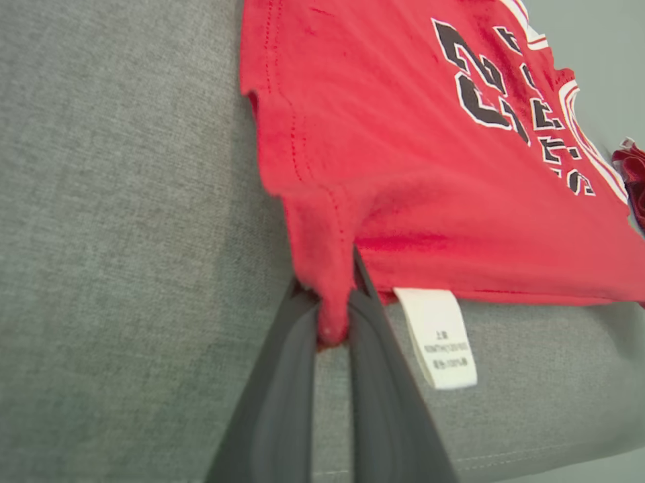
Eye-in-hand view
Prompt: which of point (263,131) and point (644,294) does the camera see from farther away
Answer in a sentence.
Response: Point (644,294) is further away.

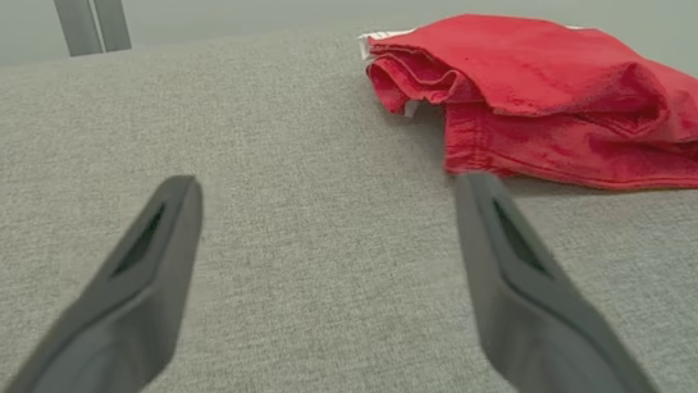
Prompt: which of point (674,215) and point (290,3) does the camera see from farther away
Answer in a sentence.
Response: Point (290,3) is further away.

